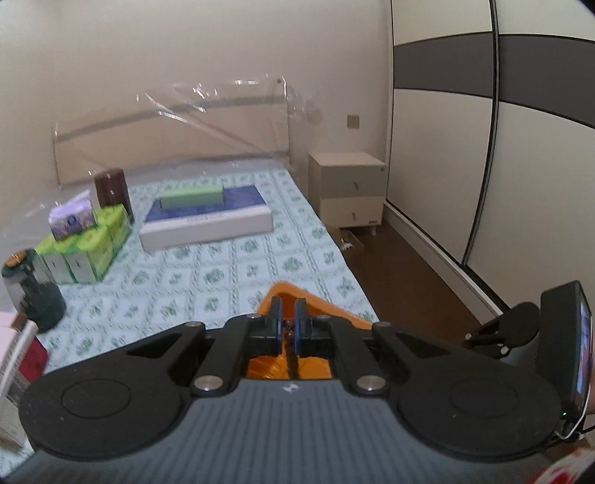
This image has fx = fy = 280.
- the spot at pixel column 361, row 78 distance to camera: 152.2 cm
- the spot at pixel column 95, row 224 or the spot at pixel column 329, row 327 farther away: the spot at pixel column 95, row 224
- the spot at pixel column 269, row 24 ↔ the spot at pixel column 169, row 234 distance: 140.6 cm
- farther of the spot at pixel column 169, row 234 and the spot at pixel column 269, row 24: the spot at pixel column 269, row 24
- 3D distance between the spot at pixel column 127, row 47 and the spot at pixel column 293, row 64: 104.2 cm
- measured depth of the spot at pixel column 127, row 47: 116.1 cm
